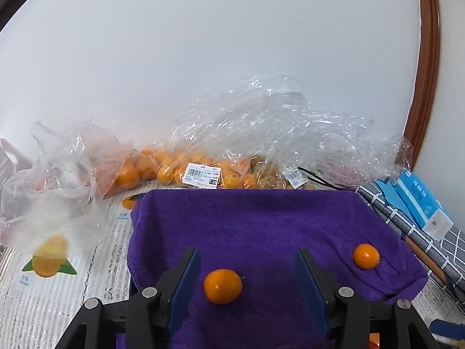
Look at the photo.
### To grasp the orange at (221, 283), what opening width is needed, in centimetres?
3 cm

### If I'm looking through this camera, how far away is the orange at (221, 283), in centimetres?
16 cm

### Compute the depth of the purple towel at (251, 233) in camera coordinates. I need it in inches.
10 in

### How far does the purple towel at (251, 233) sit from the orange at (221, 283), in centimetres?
10 cm

